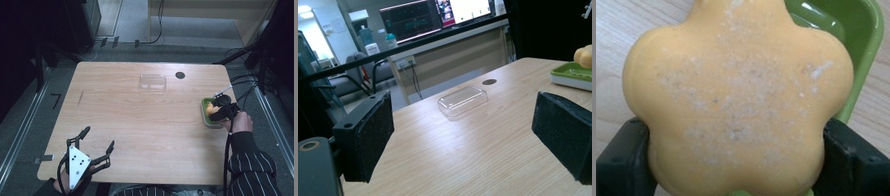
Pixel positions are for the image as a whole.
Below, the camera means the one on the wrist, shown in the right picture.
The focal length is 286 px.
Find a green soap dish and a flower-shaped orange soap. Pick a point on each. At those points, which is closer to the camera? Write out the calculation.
Green soap dish: pixel (857, 21), depth ~ 15.9 cm
Flower-shaped orange soap: pixel (737, 86), depth ~ 7.1 cm
Depths: 7.1 < 15.9
Closer to the camera: flower-shaped orange soap
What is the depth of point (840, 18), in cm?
16.6
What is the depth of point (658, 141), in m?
0.075
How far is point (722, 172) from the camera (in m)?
0.074
